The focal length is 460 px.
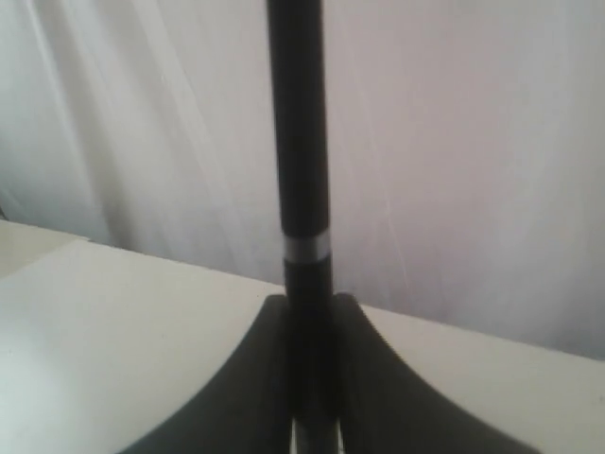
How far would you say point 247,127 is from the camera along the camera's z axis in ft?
2.02

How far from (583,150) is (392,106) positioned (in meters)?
0.18

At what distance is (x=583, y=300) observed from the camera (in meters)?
0.45

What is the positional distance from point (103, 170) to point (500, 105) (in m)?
0.72

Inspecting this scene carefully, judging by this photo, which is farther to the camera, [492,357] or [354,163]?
[354,163]

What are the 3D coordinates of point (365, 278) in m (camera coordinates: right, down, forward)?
(0.085, 0.097, 0.622)

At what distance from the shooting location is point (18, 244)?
111.4cm

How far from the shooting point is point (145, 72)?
2.248 feet

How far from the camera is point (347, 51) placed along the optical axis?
0.48m

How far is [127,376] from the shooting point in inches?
21.31

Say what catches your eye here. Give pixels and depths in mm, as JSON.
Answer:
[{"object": "handle", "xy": [298, 142], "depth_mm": 78}]

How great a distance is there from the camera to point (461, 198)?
0.49m

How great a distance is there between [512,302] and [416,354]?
119 mm

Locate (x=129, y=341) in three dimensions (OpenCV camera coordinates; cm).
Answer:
(-22.3, 17.6, 60.8)

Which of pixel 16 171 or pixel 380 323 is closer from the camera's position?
pixel 380 323

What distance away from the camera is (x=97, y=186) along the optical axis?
931 mm

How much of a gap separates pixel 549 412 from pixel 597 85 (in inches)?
10.33

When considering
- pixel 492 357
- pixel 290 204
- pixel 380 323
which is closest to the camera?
pixel 290 204
